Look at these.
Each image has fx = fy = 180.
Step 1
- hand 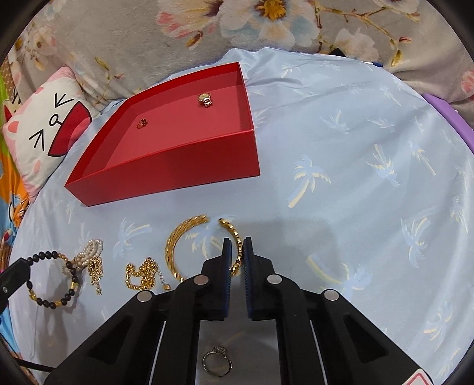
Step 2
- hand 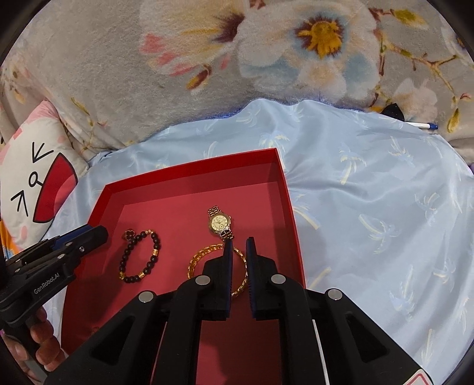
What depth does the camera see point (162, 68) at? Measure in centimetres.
21.9 centimeters
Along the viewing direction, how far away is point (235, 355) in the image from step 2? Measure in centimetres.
11.0 centimeters
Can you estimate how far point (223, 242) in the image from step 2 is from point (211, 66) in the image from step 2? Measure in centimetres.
24.7 centimeters
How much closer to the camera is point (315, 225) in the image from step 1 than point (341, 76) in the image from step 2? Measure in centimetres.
7.5 centimeters
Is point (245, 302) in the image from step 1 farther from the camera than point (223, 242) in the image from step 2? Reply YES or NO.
NO
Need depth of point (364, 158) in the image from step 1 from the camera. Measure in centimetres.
15.0 centimeters
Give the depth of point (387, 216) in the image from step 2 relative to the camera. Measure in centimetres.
14.5 centimeters
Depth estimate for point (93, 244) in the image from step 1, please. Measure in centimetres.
14.6 centimeters
